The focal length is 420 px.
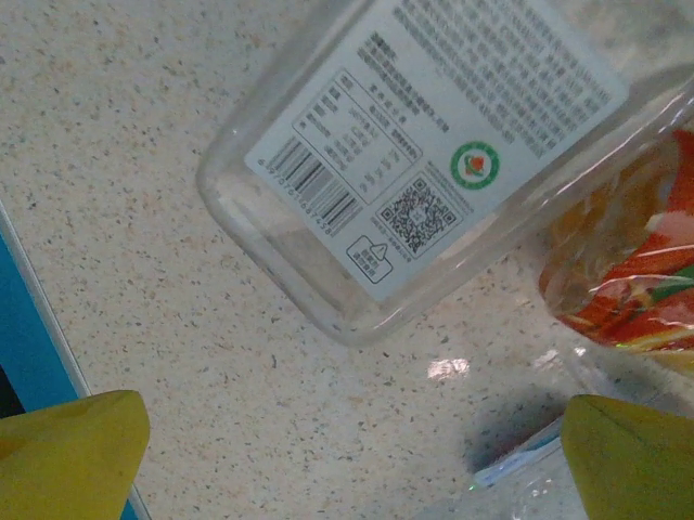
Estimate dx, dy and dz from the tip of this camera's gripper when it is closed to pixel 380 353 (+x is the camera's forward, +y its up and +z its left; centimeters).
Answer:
(10.5, -1.0, -1.4)

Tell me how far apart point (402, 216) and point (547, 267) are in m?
0.059

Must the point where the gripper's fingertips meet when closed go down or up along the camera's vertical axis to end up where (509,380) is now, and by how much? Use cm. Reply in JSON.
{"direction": "down", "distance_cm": 1.9}

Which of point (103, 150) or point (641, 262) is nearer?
point (641, 262)

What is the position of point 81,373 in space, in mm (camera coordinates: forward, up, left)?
(254, -69, 161)

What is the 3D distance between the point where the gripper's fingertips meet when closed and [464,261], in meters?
0.054

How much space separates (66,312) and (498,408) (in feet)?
0.780

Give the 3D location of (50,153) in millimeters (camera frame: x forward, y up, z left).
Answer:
(207, 53, 147)

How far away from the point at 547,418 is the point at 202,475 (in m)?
0.200

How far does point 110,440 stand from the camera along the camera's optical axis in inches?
3.19

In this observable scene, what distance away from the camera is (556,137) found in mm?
105

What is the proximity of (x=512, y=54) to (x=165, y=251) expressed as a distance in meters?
0.175

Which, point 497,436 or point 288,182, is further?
point 497,436

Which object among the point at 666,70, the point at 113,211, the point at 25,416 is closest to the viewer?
the point at 25,416

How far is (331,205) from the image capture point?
0.125 metres

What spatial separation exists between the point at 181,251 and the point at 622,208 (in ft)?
0.597

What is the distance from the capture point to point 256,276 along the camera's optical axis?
7.90 inches

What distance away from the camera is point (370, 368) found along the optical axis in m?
0.201

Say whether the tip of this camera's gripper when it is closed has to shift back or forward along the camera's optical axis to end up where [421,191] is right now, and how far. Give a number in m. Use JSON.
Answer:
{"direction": "forward", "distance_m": 0.025}

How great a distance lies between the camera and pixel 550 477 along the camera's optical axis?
0.195m

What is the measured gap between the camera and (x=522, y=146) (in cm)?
10.8

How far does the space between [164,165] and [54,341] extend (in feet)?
0.486

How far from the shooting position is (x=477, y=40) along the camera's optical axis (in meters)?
0.103

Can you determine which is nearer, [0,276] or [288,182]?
[288,182]

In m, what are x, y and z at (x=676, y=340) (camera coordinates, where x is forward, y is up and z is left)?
(0.108, -0.021, -0.085)

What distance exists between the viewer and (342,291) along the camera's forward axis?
0.133m

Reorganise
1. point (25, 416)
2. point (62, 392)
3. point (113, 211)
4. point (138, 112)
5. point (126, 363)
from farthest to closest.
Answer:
point (62, 392)
point (126, 363)
point (113, 211)
point (138, 112)
point (25, 416)
